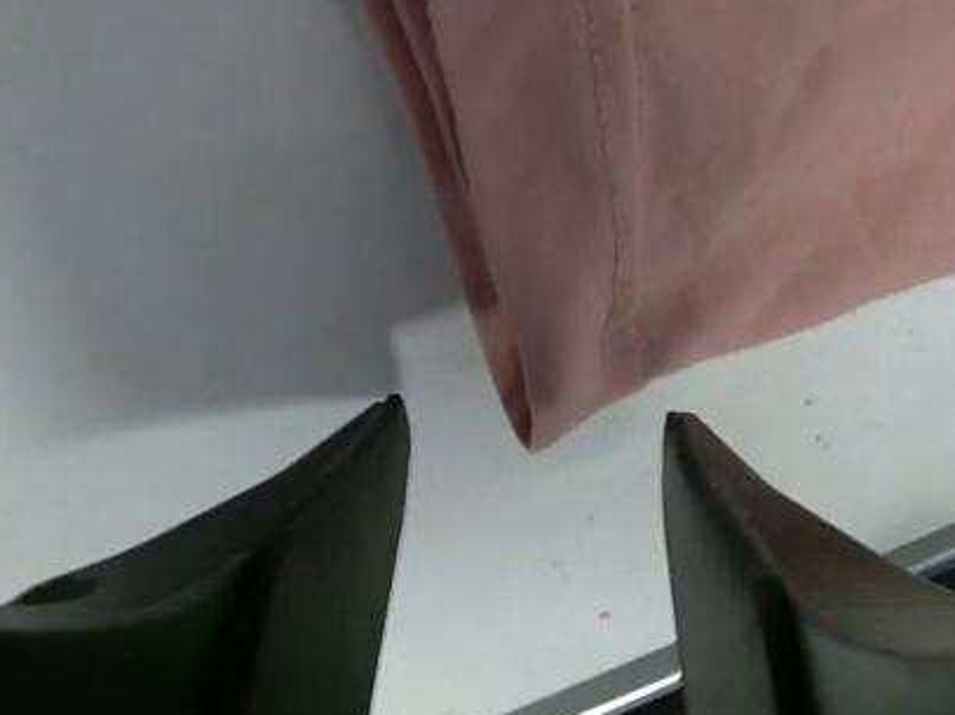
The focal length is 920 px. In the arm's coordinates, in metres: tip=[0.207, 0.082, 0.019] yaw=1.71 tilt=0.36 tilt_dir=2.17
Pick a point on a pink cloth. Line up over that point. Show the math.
Pink cloth: pixel (770, 38)
Where the gripper would land: (526, 407)
Gap right in the image ≈ 0.042 m
Gap up in the image ≈ 0.054 m
Image right, in the arm's axes = (cos(yaw), sin(yaw)) = (cos(1.71), sin(1.71)) = (-0.139, 0.990)
Image up, in the arm's axes = (-sin(yaw), cos(yaw)) = (-0.990, -0.139)
Move = gap right × image right + gap up × image up = 0.042 × (-0.139, 0.990) + 0.054 × (-0.990, -0.139) = (-0.059, 0.034) m
Target = tip + move = (0.207, 0.082) + (-0.059, 0.034) = (0.148, 0.116) m
Length of the move = √((-0.059)² + 0.034²) = 0.068 m
Already lined up (within 0.02 m)? 0.068 ≥ 0.02, so no
